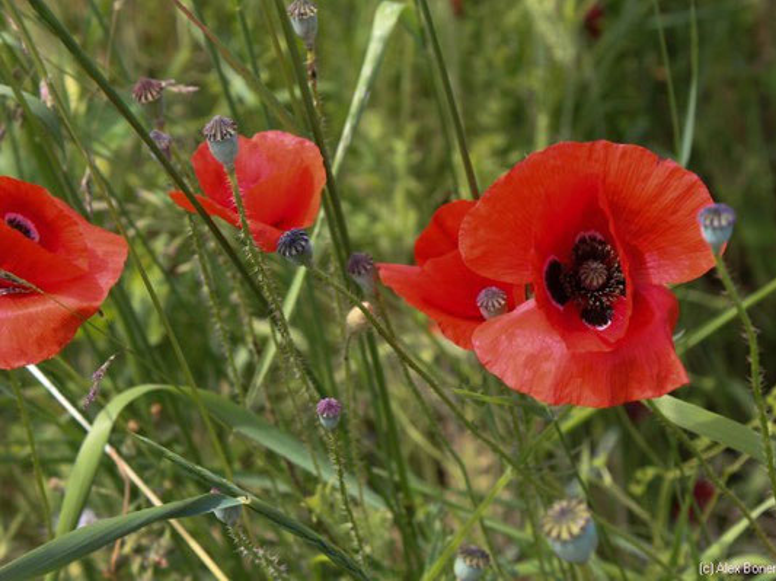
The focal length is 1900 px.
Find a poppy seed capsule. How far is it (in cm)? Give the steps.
Position in the image: (571, 530)
Endpoints: (561, 501), (581, 562)
Apparent span = √((581 − 561)² + (562 − 501)²) = 64 px
Actual span ≈ 1.6 cm
Distance from the camera = focal length × actual span ÷ apparent span = 1900 × 1.6 ÷ 64 = 47.5 cm
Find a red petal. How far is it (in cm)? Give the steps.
Position in the image: (586, 372)
Endpoints: (479, 358), (676, 354)
Apparent span = √((676 − 479)² + (358 − 354)²) = 197 px
Actual span ≈ 5.2 cm
Distance from the camera = focal length × actual span ÷ apparent span = 1900 × 5.2 ÷ 197 = 50.2 cm
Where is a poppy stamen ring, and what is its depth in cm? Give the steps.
Position in the image: (587, 280)
Endpoints: (581, 235), (596, 328)
Apparent span = √((596 − 581)² + (328 − 235)²) = 94 px
Actual span ≈ 2.7 cm
Distance from the camera = focal length × actual span ÷ apparent span = 1900 × 2.7 ÷ 94 = 54.6 cm
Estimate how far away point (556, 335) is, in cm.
50.6
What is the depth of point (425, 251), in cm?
56.9
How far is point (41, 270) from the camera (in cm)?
54.8
